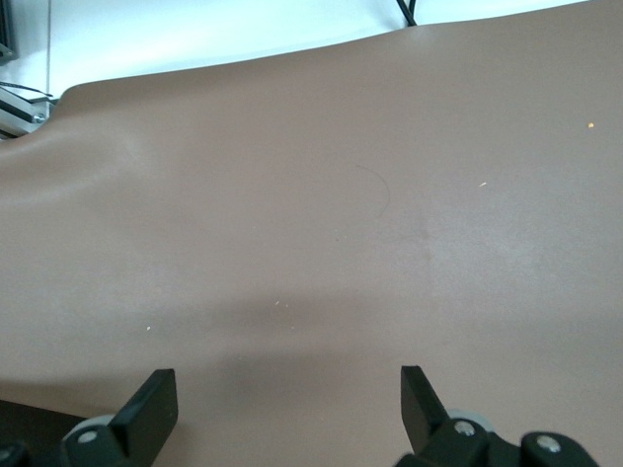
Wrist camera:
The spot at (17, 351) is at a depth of 41.3 centimeters.
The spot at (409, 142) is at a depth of 37.9 centimeters.
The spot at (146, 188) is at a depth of 41.6 centimeters.
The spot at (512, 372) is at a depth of 33.8 centimeters.
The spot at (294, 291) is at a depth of 37.7 centimeters.
